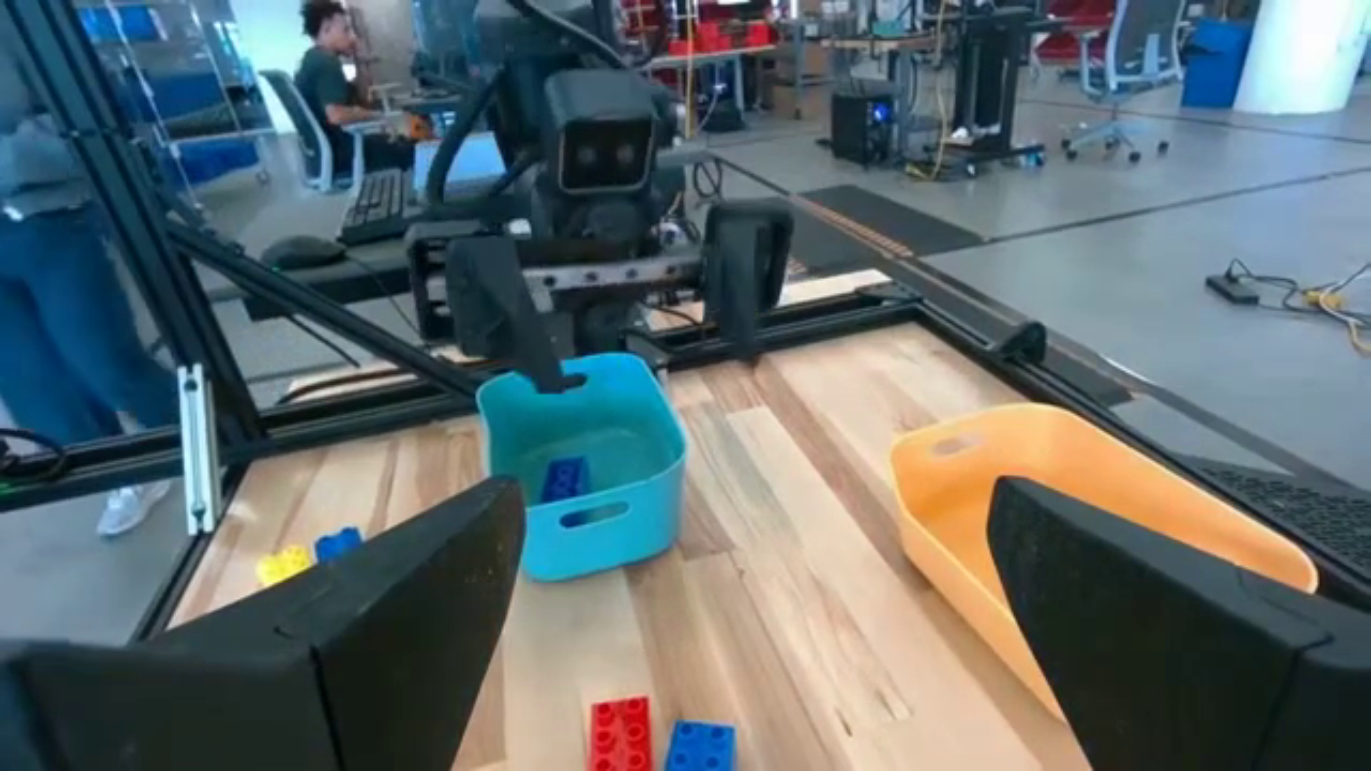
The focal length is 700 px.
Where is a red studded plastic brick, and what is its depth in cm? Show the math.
Location: (622, 720)
Edge pixels: (592, 733), (650, 733)
Size in pixels = 650 - 592 = 58 px
Actual size ≈ 3.1 cm
Distance = focal length × actual size / size in pixels = 700 × 3.1 / 58 = 37.4 cm
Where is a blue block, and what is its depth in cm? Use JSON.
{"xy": [568, 470], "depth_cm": 58.2}
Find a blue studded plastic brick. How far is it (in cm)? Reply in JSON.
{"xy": [701, 739], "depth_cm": 35.9}
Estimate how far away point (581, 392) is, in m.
0.642
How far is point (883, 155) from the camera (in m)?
4.951
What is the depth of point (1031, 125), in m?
5.152
